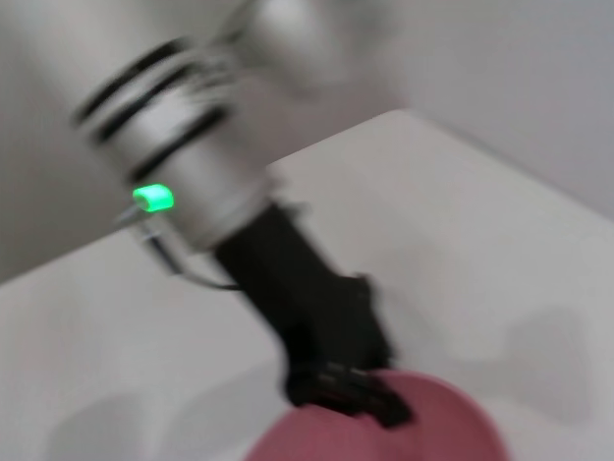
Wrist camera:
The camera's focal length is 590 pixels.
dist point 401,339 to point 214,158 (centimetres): 26
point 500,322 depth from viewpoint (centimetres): 46
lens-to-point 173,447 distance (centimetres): 44
